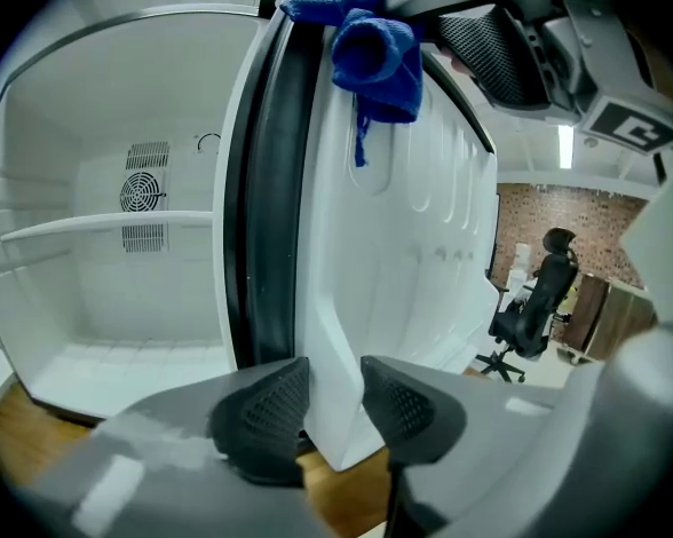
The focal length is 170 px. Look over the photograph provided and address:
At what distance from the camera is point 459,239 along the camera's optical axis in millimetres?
192

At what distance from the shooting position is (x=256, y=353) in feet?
0.33

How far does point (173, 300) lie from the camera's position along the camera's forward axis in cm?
25.3

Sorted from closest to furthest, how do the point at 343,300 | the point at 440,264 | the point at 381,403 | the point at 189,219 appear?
1. the point at 381,403
2. the point at 343,300
3. the point at 440,264
4. the point at 189,219

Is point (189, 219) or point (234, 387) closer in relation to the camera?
point (234, 387)

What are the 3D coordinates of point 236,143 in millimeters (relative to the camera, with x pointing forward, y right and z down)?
(71, -52, -66)

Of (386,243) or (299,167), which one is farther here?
(386,243)

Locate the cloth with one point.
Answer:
[374,47]

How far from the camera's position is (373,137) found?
114mm

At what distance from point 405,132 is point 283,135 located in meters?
0.11

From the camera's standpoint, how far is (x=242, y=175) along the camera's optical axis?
0.253ft

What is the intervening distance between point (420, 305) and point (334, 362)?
12.2 cm

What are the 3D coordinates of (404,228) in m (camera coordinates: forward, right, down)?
(0.140, 0.058, -0.035)

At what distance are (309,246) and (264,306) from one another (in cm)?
4.4

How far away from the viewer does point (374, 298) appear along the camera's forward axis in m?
0.14

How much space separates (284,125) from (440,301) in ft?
0.76

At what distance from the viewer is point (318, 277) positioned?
9.7 cm

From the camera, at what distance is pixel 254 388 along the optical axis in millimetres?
63
